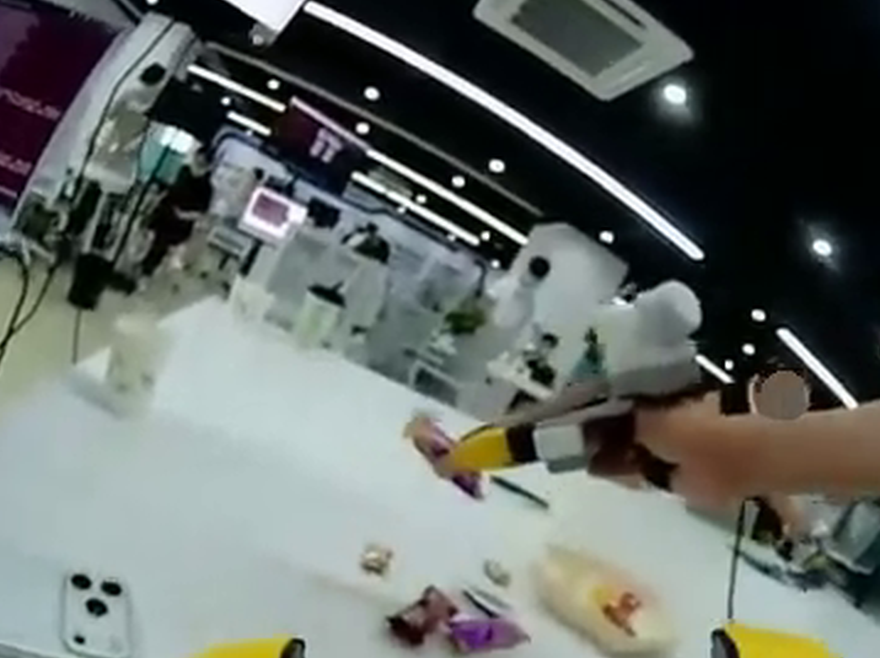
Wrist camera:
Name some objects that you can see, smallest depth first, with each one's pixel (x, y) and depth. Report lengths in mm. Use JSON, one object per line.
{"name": "small wrapped candy", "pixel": [421, 430], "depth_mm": 383}
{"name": "small wrapped candy", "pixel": [483, 634], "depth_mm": 411}
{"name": "small wrapped candy", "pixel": [433, 610], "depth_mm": 411}
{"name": "white cup", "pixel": [141, 347], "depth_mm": 412}
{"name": "large display screen", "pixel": [306, 138], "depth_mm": 2529}
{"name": "large display screen", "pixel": [269, 214], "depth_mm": 2679}

